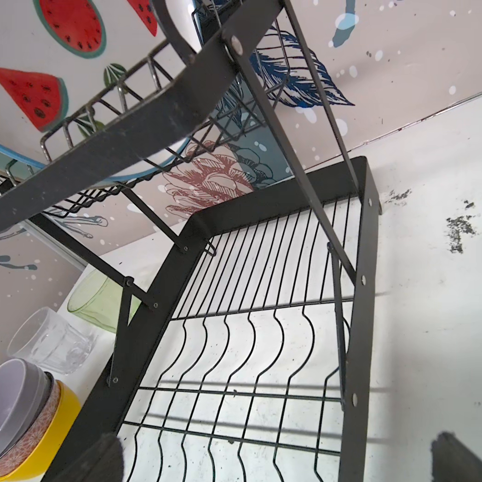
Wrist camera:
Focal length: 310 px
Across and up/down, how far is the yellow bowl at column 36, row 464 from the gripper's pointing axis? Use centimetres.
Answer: 27.5 centimetres to the left; 25.7 centimetres down
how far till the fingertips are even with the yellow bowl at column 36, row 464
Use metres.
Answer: 0.164 metres
